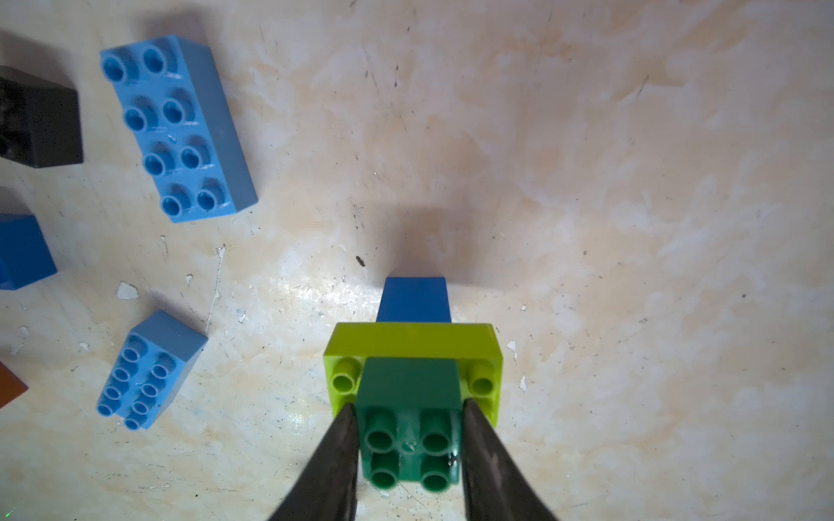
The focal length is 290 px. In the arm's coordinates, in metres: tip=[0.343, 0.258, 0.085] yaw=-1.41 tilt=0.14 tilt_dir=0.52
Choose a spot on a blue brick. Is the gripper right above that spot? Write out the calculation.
Blue brick: at (414, 300)
Where the gripper would land: (409, 418)
Error right in the image ≈ 0.000 m
Error up in the image ≈ 0.013 m
Image right, in the arm's axes = (cos(yaw), sin(yaw)) = (cos(-1.41), sin(-1.41)) = (0.160, -0.987)
Image up, in the arm's axes = (-sin(yaw), cos(yaw)) = (0.987, 0.160)
Move = error right · image right + error up · image up = 0.000 · (0.160, -0.987) + 0.013 · (0.987, 0.160) = (0.013, 0.002) m
Target = tip + move = (0.343, 0.258) + (0.013, 0.002) = (0.356, 0.260) m
Distance to move = √(0.013² + 0.002²) = 0.013 m
Lined up (within 0.02 m)? 0.013 < 0.02, so yes
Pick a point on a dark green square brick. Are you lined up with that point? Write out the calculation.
Dark green square brick: at (410, 402)
Where the gripper would land: (409, 418)
Error right in the image ≈ 0.001 m
Error up in the image ≈ 0.013 m
Image right, in the arm's axes = (cos(yaw), sin(yaw)) = (cos(-1.41), sin(-1.41)) = (0.160, -0.987)
Image up, in the arm's axes = (-sin(yaw), cos(yaw)) = (0.987, 0.160)
Move = error right · image right + error up · image up = 0.001 · (0.160, -0.987) + 0.013 · (0.987, 0.160) = (0.013, 0.001) m
Target = tip + move = (0.343, 0.258) + (0.013, 0.001) = (0.356, 0.259) m
Distance to move = √(0.013² + 0.001²) = 0.013 m
Lined up (within 0.02 m)? 0.013 < 0.02, so yes
